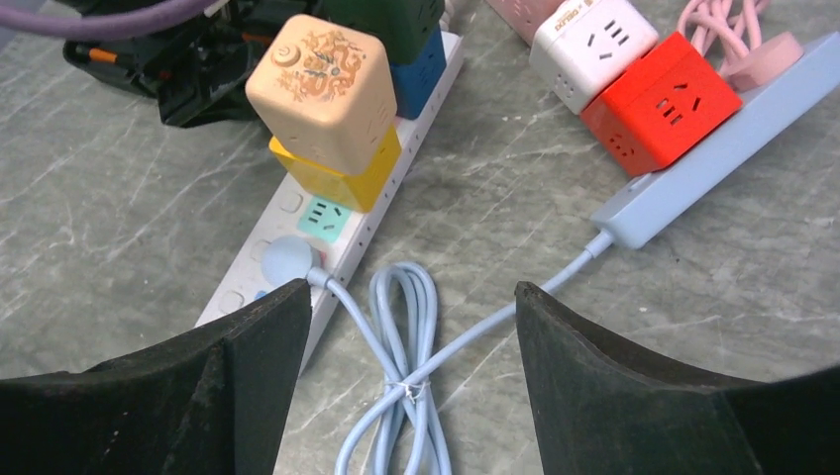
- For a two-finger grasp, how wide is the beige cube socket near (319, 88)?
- approximately 2.9 in
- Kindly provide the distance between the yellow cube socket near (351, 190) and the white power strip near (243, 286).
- approximately 4.2 in
